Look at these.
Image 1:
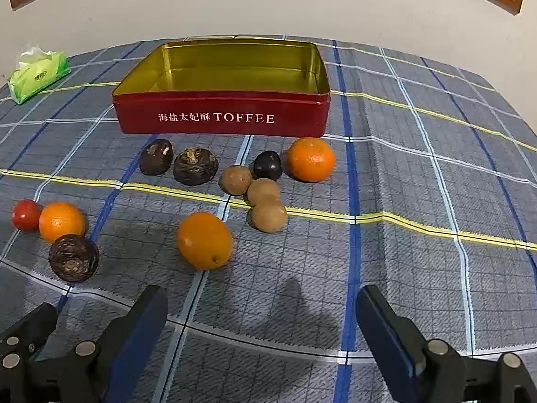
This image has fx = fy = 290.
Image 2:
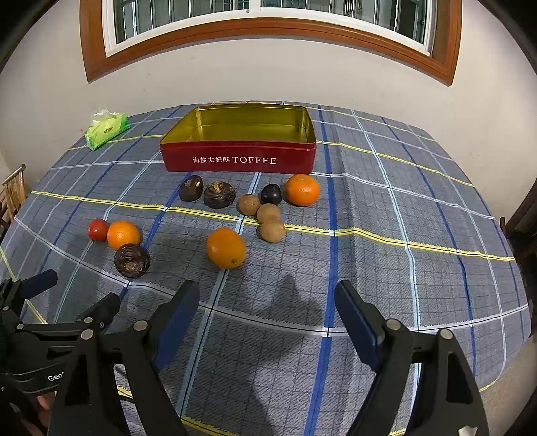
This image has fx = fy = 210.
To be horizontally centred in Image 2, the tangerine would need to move right.
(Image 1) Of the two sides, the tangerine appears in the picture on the left.
